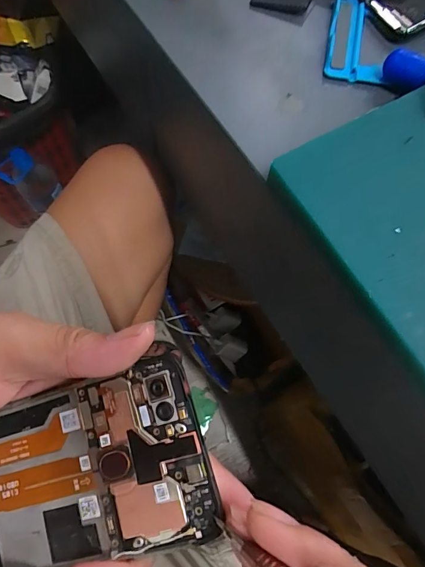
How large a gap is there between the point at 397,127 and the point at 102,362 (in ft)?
0.635

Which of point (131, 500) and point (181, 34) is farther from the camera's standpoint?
point (181, 34)

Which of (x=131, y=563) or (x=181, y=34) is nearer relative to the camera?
(x=131, y=563)

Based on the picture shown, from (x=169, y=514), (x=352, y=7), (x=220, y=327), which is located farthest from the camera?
(x=220, y=327)

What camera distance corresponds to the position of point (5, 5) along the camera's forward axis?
706 mm

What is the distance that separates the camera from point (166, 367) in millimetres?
154

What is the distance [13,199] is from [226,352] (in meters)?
0.580

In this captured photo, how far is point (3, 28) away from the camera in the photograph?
70.2 cm

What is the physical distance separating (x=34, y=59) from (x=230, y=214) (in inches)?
22.34

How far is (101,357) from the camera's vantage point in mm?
149

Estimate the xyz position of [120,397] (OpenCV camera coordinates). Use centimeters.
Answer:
(-3.8, 4.7, 15.5)

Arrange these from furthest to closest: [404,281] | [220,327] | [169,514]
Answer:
1. [220,327]
2. [404,281]
3. [169,514]

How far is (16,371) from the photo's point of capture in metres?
0.154

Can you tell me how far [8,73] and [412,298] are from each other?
2.659ft

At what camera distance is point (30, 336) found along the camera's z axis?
155 mm

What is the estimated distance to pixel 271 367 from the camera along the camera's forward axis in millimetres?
678

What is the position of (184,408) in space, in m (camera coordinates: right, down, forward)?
(-0.012, 0.049, 0.150)

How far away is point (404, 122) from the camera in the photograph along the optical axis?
21.9cm

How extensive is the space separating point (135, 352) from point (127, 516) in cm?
6.3

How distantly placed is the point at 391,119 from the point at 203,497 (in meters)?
0.209

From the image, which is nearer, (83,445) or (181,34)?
(83,445)

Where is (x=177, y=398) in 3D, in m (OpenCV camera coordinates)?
(-0.014, 0.046, 0.150)

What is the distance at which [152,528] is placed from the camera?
0.470ft
